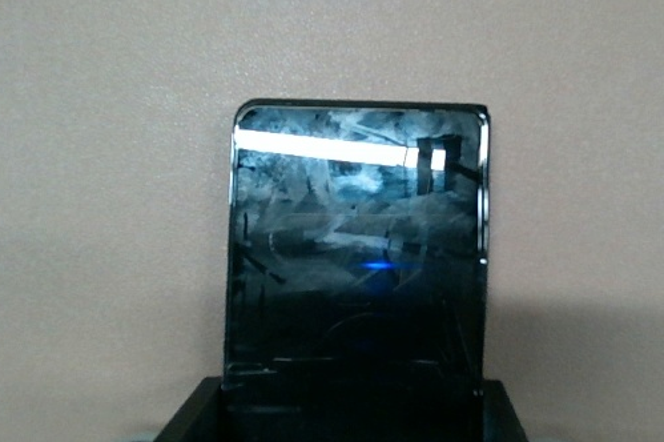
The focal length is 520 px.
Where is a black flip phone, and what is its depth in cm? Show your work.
Position in the image: (358, 250)
Edges: (227, 312), (483, 320)
Size in the image = sqrt((483 - 227)^2 + (320 - 312)^2) = 256 px
Real size: about 6.9 cm
Distance = focal length * real size / size in the image = 520 * 6.9 / 256 = 14.0 cm
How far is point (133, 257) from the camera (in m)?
0.15
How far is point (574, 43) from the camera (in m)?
0.15
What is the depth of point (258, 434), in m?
0.14
